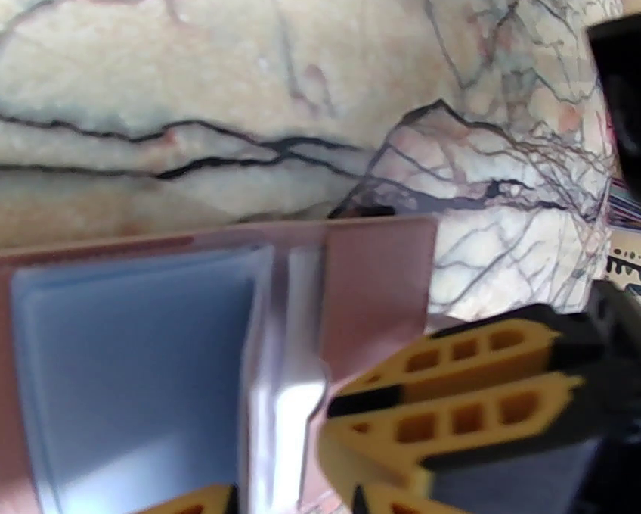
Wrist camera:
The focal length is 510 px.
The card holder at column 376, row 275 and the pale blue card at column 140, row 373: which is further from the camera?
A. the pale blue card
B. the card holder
B
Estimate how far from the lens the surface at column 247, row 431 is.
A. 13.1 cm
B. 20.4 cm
A
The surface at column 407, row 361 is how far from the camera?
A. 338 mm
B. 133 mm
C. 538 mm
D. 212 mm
B
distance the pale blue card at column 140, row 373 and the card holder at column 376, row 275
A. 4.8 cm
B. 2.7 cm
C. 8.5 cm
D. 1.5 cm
C
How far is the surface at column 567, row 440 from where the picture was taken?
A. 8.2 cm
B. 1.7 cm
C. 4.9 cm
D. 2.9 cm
A
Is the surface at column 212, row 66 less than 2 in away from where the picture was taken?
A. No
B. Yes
A
